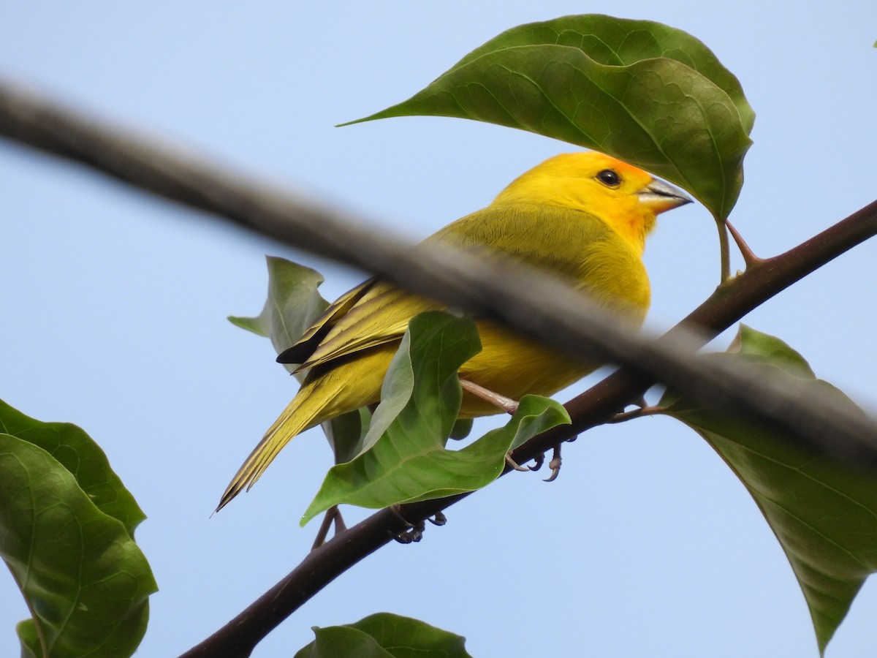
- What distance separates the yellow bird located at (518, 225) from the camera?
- The camera is 379 millimeters from the yellow bird located at (518, 225).
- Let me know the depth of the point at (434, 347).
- It's roughly 239 millimeters from the lens.
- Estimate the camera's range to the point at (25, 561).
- The camera is 248 millimeters from the point at (25, 561).
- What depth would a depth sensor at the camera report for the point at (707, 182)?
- I'd say 252 millimeters.
